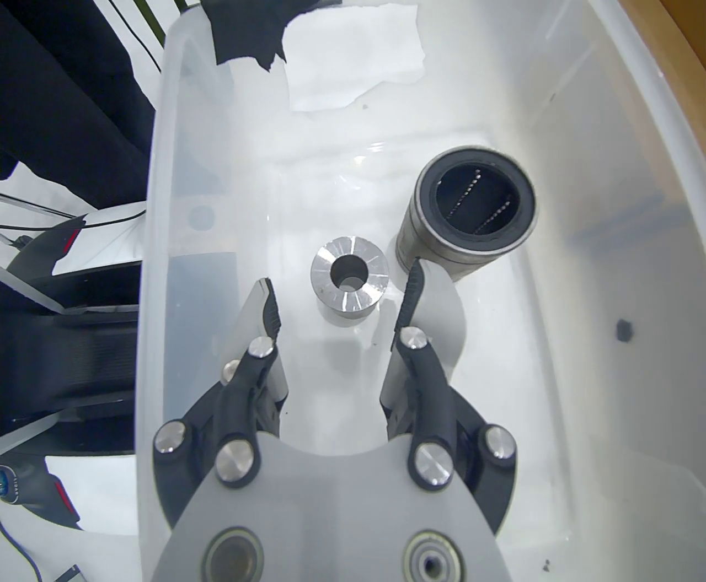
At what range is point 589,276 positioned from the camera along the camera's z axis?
12.4cm

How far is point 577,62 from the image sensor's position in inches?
4.29

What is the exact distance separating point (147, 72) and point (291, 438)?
157.0cm

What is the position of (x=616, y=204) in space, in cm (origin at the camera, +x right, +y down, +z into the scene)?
(12.0, -3.4, 10.4)

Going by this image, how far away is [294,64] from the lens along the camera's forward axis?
0.135m

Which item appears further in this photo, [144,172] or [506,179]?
[144,172]

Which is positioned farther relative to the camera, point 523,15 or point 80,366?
point 80,366

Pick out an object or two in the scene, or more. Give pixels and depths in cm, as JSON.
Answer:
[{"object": "steel bushing", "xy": [347, 273], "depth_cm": 14.7}]

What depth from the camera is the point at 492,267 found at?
0.565 feet

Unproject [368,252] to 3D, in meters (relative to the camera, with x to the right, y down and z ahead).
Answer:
(0.013, -0.015, 0.131)

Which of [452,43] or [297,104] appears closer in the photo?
[452,43]

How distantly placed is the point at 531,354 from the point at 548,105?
145 mm

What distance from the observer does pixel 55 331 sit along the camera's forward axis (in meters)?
0.444

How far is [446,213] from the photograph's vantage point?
0.480 ft

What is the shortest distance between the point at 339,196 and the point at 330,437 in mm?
163

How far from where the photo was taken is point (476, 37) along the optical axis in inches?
4.93

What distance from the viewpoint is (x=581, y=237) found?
127mm
